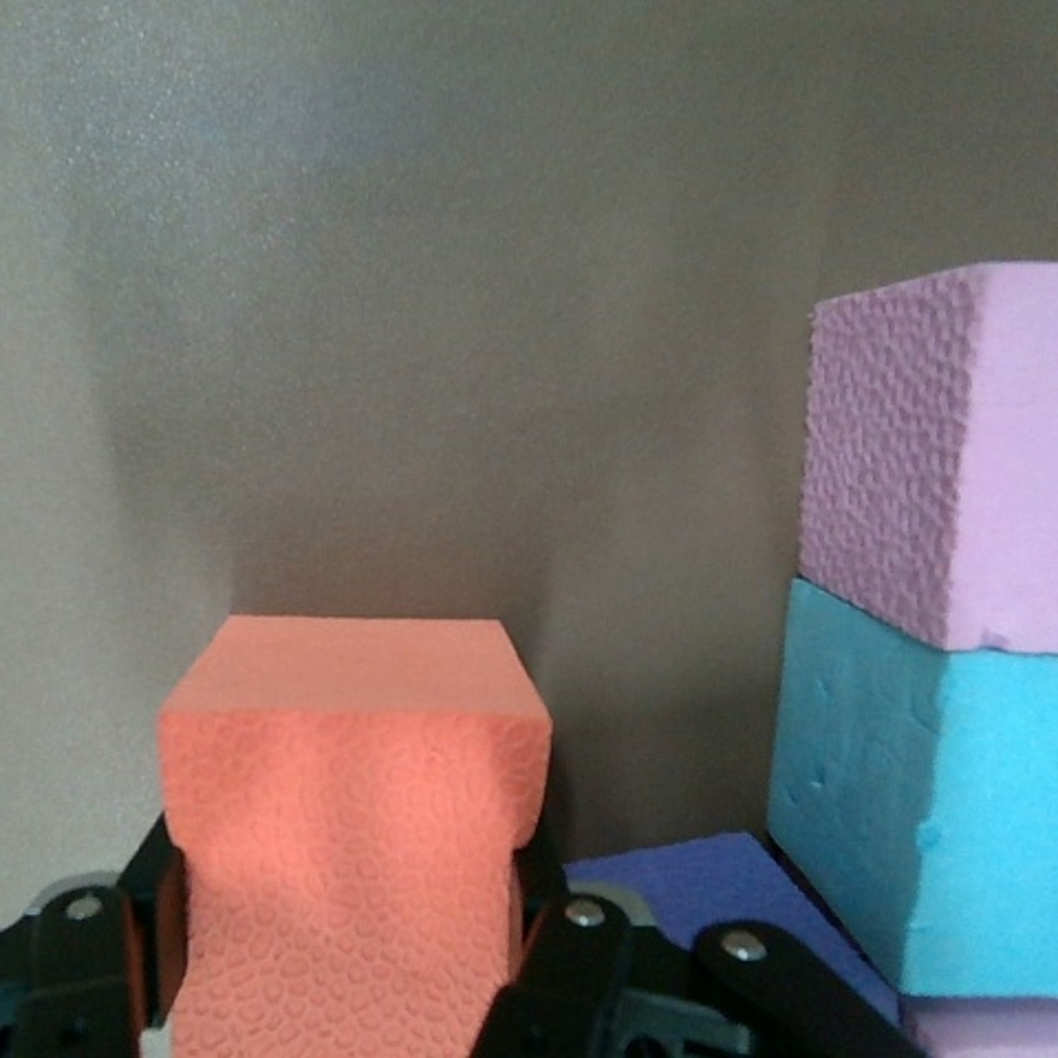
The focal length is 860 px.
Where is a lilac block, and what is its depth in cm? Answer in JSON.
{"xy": [955, 512], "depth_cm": 13.1}
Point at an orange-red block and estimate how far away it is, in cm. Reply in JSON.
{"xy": [355, 761], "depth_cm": 12.9}
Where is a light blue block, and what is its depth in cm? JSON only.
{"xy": [940, 781], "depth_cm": 13.7}
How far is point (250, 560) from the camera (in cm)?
18.2
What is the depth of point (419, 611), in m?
0.186
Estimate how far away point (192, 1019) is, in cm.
13.5
